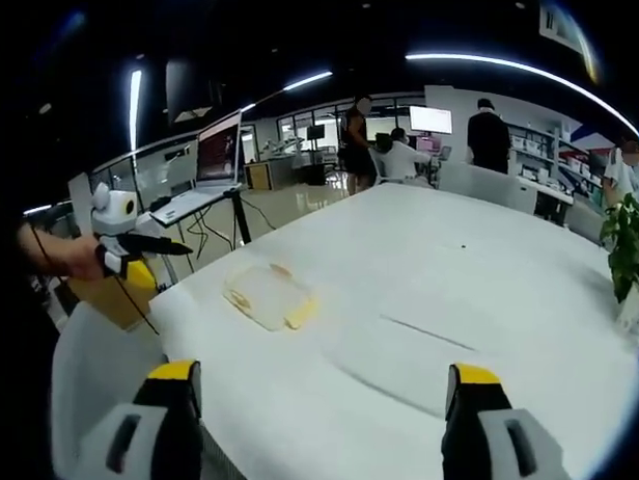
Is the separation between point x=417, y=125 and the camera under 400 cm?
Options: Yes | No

Yes

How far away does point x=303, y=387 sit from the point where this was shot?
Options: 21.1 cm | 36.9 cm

21.1 cm

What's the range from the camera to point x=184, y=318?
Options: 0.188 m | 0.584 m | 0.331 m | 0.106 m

0.331 m

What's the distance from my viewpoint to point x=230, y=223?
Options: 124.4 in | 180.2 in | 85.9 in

124.4 in

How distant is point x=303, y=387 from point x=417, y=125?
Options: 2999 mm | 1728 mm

2999 mm

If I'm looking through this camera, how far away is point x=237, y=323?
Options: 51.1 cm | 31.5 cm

31.5 cm

